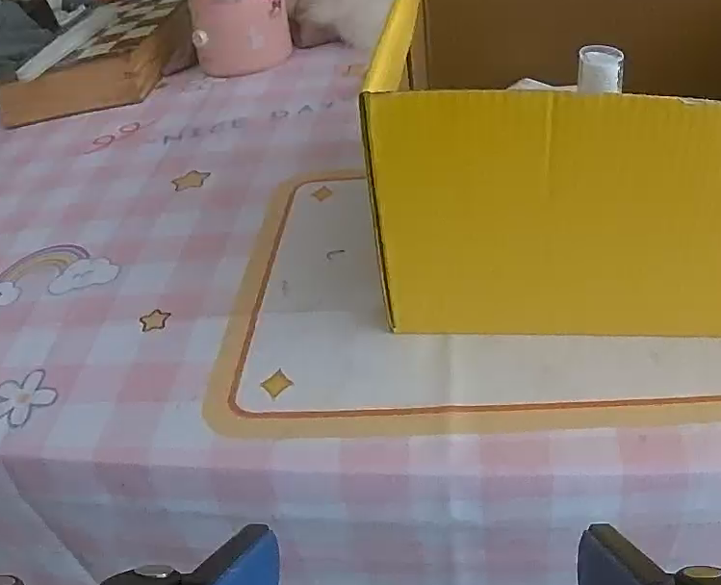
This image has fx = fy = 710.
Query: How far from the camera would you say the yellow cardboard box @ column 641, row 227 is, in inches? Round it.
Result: approximately 10 in
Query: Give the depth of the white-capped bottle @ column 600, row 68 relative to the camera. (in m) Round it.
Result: approximately 0.24 m
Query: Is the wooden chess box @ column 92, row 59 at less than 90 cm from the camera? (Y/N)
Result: Y
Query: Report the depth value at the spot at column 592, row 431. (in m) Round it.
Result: approximately 0.26 m
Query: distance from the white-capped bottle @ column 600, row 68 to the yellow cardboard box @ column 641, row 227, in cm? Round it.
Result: approximately 6 cm
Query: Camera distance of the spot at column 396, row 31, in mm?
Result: approximately 293 mm
